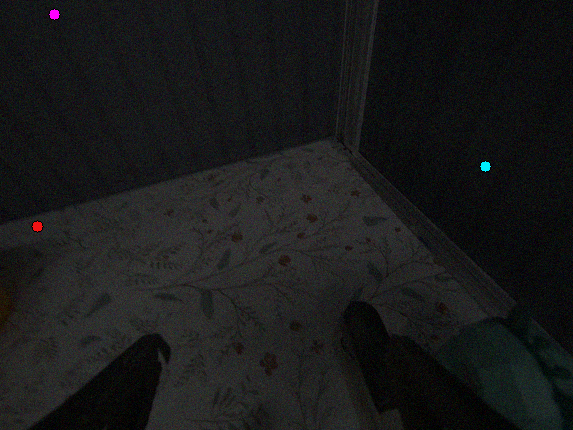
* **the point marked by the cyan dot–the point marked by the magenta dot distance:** 22 inches
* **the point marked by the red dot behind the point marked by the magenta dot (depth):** 3 inches
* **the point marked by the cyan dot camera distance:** 10 inches
